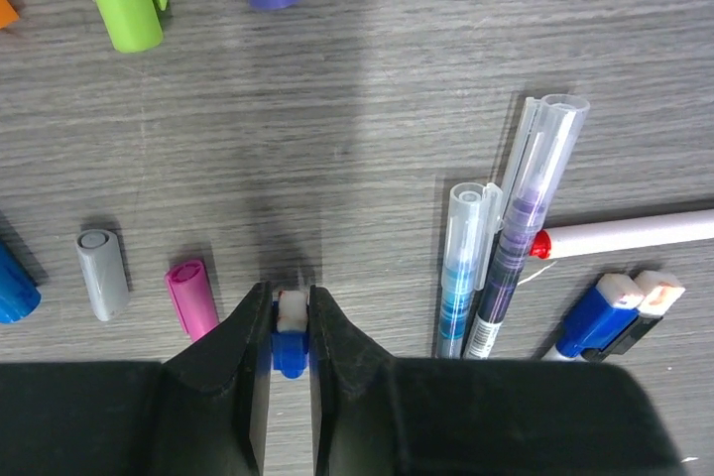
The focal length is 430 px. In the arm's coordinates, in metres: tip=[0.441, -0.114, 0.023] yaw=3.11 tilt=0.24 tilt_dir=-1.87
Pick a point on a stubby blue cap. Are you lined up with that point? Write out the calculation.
Stubby blue cap: pixel (288, 341)
Going straight down, the gripper lands at: (288, 292)
Error right in the image ≈ -0.001 m
Error up in the image ≈ 0.007 m (as if seen from straight overhead; perspective puts the point's pixel below the landing spot)
Image right, in the arm's axes = (cos(yaw), sin(yaw)) = (cos(3.11), sin(3.11)) = (-1.000, 0.032)
Image up, in the arm's axes = (-sin(yaw), cos(yaw)) = (-0.032, -1.000)
Move = error right × image right + error up × image up = -0.001 × (-1.000, 0.032) + 0.007 × (-0.032, -1.000) = (0.001, -0.007) m
Target = tip + move = (0.441, -0.114) + (0.001, -0.007) = (0.442, -0.121) m
Distance to move = √(0.001² + (-0.007)²) = 0.007 m
Lined up (within 0.02 m)? 0.007 < 0.02, so yes
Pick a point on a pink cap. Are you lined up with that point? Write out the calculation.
Pink cap: pixel (185, 278)
Going straight down, the gripper lands at: (288, 292)
Error right in the image ≈ -0.033 m
Error up in the image ≈ 0.011 m
Image right, in the arm's axes = (cos(yaw), sin(yaw)) = (cos(3.11), sin(3.11)) = (-1.000, 0.032)
Image up, in the arm's axes = (-sin(yaw), cos(yaw)) = (-0.032, -1.000)
Move = error right × image right + error up × image up = -0.033 × (-1.000, 0.032) + 0.011 × (-0.032, -1.000) = (0.033, -0.012) m
Target = tip + move = (0.441, -0.114) + (0.033, -0.012) = (0.474, -0.126) m
Distance to move = √(0.033² + (-0.012)²) = 0.035 m
Lined up (within 0.02 m)? 0.035 ≥ 0.02, so no
